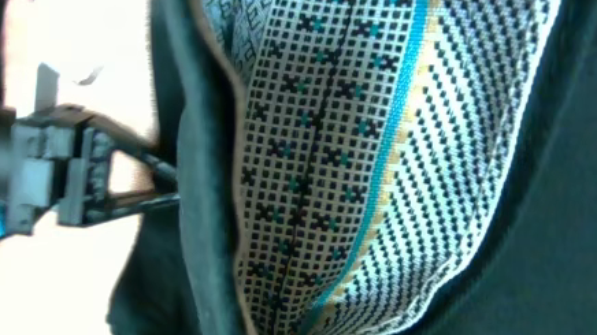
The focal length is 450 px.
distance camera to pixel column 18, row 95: 43.7 cm
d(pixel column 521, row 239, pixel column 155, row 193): 20.6 cm
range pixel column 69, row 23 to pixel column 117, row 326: 27.1 cm
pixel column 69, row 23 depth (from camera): 39.5 cm
